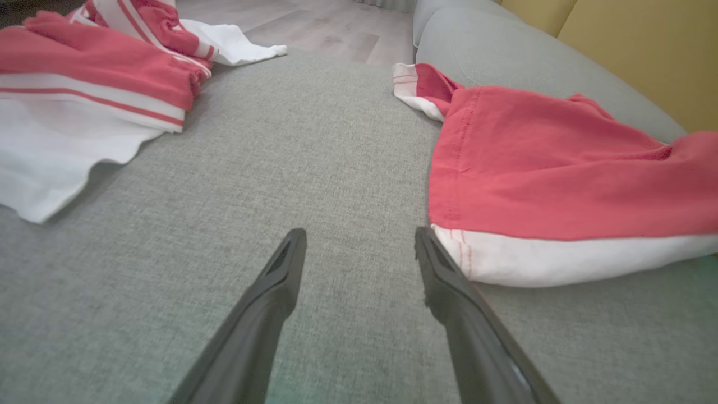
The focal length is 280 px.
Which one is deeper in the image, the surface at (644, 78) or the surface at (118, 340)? The surface at (644, 78)
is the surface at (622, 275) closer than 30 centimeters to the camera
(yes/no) Yes
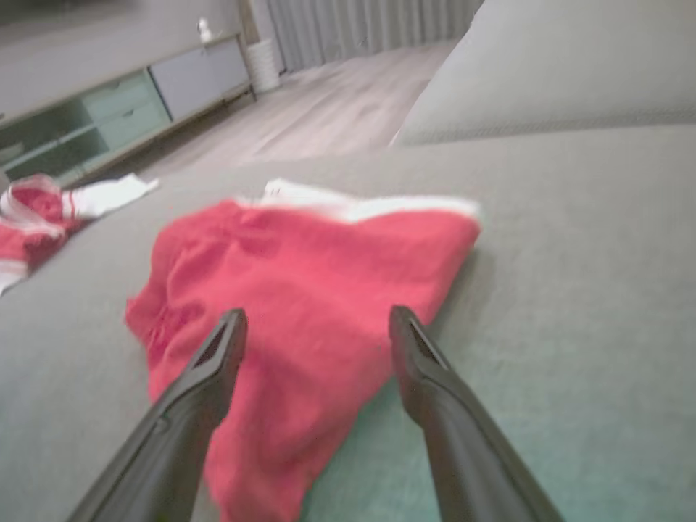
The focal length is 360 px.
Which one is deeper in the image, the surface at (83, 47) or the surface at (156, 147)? The surface at (156, 147)
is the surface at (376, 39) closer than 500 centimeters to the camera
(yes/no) Yes
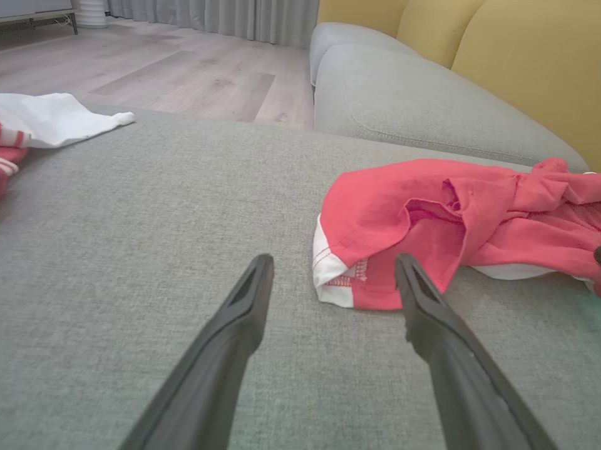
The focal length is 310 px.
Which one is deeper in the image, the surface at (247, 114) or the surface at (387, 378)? The surface at (247, 114)
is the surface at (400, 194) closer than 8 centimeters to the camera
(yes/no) No
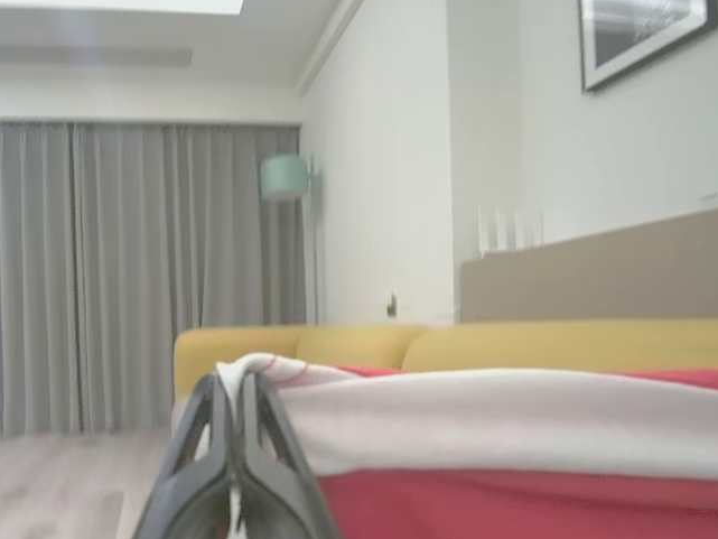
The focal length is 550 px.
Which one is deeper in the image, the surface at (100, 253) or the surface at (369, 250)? The surface at (100, 253)
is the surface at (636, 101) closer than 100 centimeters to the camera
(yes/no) No
